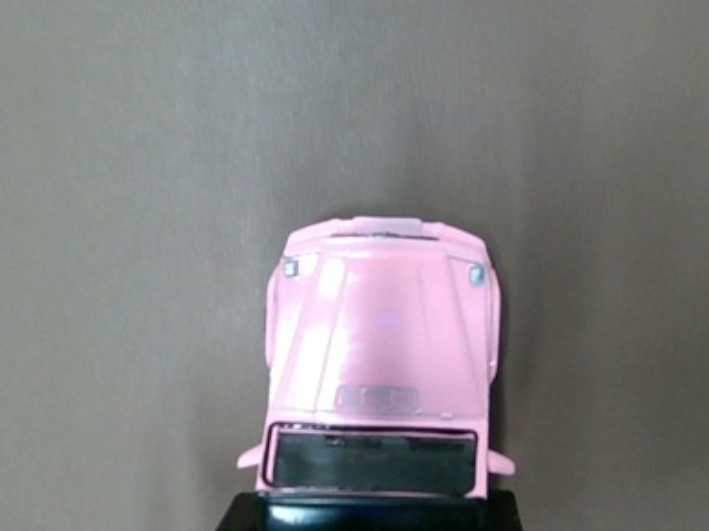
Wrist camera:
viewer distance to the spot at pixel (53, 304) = 7.1 inches
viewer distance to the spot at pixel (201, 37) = 6.8 inches
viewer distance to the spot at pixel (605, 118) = 6.5 inches
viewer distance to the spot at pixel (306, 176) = 6.8 inches
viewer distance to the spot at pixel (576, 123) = 6.5 inches
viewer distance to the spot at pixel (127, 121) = 6.9 inches
